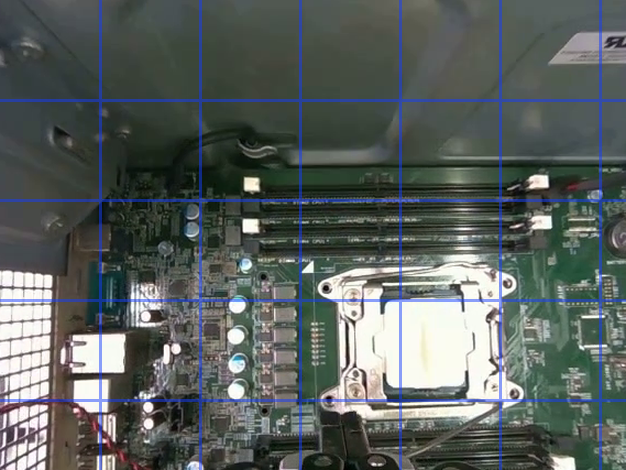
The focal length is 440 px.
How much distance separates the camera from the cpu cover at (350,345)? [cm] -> 21.4 cm from the camera.
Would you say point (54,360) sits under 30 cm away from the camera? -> yes
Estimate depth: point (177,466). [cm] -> 20.8 cm or so.
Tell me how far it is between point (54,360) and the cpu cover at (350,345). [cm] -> 13.1 cm
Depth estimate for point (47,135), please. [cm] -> Its depth is about 13.6 cm.
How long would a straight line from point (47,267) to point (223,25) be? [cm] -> Straight line: 12.5 cm.
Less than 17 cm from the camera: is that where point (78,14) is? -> yes
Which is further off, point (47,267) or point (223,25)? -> Point (47,267) sits farther back.
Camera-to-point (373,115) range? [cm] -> Its depth is about 17.8 cm.
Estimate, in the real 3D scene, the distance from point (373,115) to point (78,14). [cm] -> My estimate is 10.7 cm.
